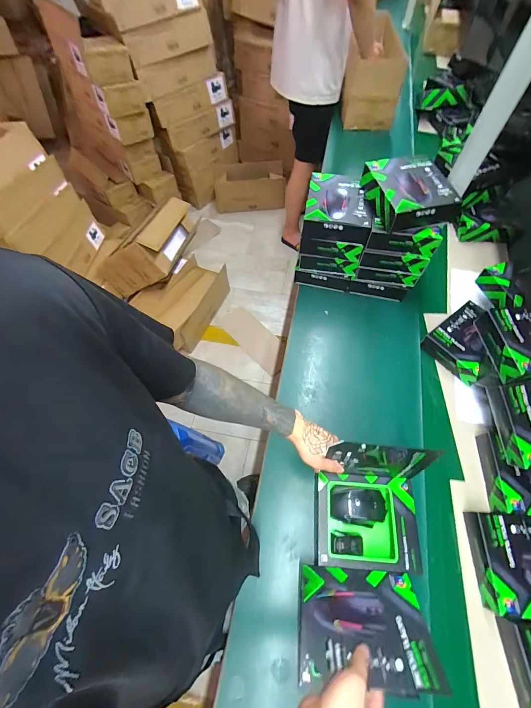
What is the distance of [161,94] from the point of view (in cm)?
154.8

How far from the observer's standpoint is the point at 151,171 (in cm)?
178.9

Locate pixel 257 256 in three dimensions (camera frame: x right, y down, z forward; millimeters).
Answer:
(-44, -634, 1953)

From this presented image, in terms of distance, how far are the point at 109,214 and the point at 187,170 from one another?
1.767 ft

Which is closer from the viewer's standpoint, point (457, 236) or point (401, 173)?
point (401, 173)

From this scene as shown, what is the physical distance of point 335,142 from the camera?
134.1cm

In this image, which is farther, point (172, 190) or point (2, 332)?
point (172, 190)

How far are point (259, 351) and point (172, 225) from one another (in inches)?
30.91

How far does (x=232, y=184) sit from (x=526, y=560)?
2095 millimetres

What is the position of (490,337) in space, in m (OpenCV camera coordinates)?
(0.486, -0.035, 0.619)

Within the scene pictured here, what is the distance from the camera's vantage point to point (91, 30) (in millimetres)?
1306

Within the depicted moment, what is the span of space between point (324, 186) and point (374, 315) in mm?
350

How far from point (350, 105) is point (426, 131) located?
1.099 feet

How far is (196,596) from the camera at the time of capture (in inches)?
12.85

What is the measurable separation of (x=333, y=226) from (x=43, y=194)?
1.361 m

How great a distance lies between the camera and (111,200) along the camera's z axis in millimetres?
1929

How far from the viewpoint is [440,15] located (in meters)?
1.420

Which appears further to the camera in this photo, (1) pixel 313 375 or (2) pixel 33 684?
(1) pixel 313 375

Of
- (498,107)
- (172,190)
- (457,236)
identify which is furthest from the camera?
(172,190)

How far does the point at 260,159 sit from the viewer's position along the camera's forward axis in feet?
6.447

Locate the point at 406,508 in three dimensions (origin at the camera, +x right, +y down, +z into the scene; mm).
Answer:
(269, 293, 539)

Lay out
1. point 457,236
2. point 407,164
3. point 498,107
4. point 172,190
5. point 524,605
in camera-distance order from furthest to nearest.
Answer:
point 172,190
point 457,236
point 407,164
point 498,107
point 524,605

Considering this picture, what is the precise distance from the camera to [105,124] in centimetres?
155.2
